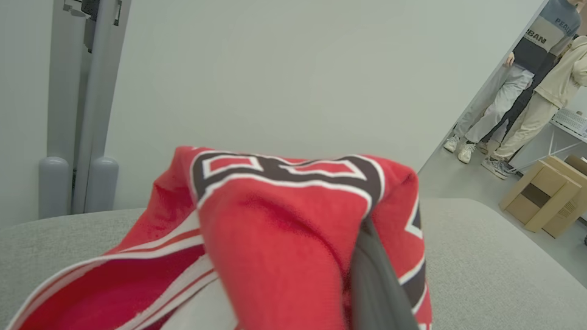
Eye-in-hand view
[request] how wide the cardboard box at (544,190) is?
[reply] ~45.1cm
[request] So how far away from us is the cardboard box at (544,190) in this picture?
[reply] ~220.1cm
